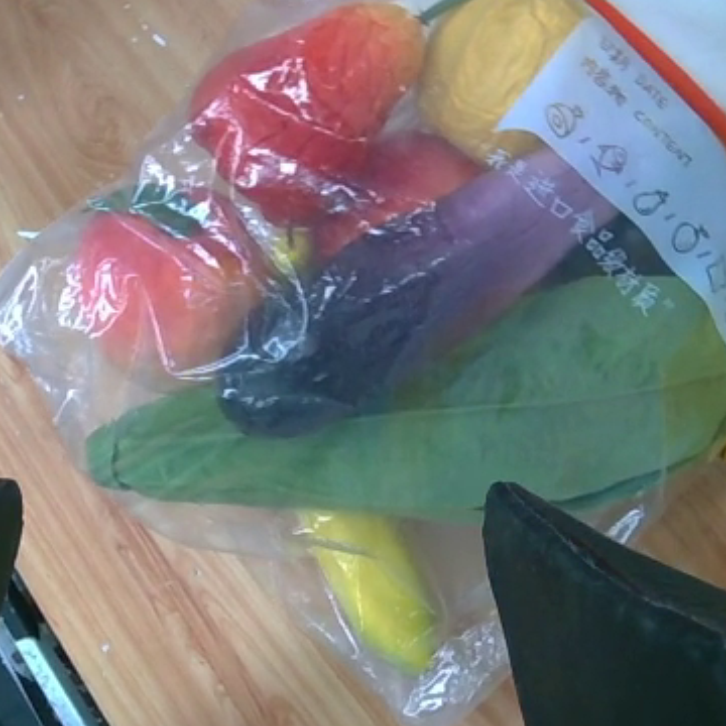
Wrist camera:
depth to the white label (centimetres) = 23.4
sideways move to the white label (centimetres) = right: 11.7
